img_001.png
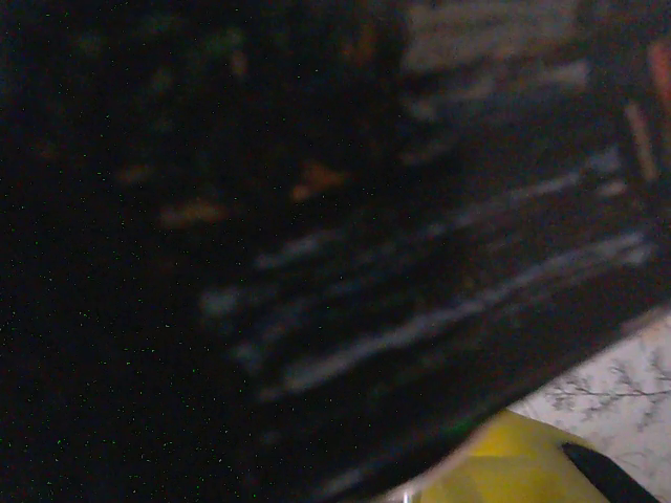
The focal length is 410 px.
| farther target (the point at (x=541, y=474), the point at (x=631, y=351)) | The point at (x=631, y=351) |
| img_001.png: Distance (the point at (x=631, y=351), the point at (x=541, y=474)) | 13 cm |
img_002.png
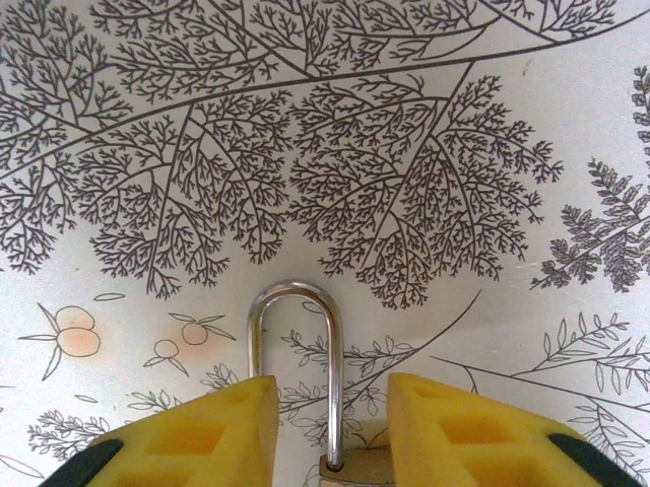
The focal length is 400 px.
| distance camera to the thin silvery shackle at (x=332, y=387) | 11 cm |
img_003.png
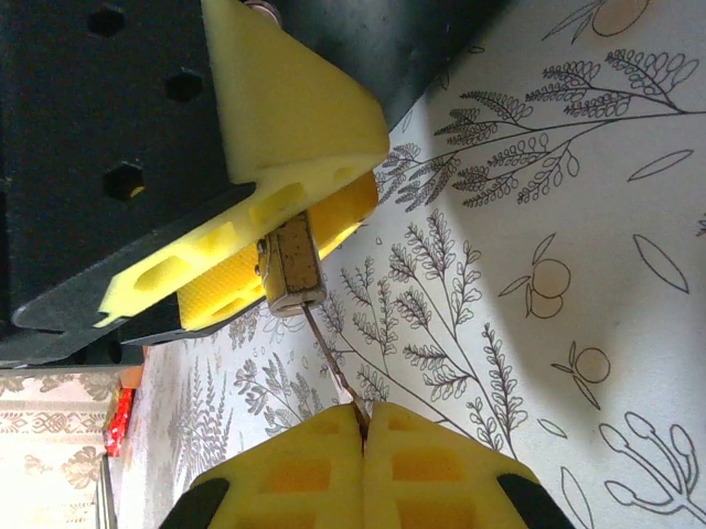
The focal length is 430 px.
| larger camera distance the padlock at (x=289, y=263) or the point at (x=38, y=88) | The padlock at (x=289, y=263) |
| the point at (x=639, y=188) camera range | 8 cm |
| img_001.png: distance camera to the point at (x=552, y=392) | 15 cm |
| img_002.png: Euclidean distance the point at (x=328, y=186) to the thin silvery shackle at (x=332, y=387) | 6 cm |
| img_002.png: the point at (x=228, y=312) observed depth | 10 cm |
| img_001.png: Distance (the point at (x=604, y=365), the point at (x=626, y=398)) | 2 cm |
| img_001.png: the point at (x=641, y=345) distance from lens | 16 cm |
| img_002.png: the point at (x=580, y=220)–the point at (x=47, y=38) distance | 13 cm |
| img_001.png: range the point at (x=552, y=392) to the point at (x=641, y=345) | 5 cm |
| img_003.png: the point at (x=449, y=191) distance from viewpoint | 13 cm |
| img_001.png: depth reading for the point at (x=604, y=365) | 15 cm |
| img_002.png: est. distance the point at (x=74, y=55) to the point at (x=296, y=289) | 7 cm |
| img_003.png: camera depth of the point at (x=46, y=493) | 66 cm |
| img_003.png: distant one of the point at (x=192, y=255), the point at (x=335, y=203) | The point at (x=335, y=203) |
